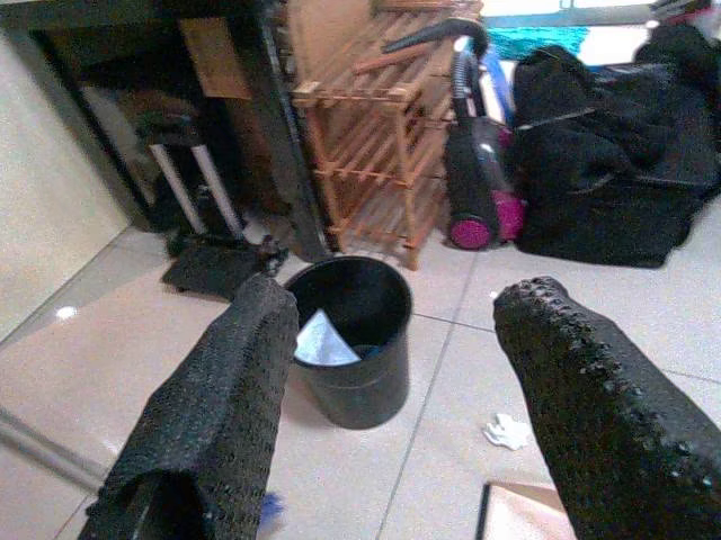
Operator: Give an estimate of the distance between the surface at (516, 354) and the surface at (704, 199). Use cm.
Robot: Roughly 103.6 cm.
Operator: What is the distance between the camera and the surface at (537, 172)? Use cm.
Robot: Roughly 92.5 cm.
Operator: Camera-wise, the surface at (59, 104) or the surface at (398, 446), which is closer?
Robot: The surface at (398, 446).
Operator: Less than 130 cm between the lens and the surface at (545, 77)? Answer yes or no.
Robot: Yes.
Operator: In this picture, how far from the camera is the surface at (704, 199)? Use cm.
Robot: Roughly 88.9 cm.
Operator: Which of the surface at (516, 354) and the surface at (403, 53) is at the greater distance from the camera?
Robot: The surface at (403, 53).
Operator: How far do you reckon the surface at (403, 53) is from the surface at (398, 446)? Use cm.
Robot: Roughly 75.4 cm.
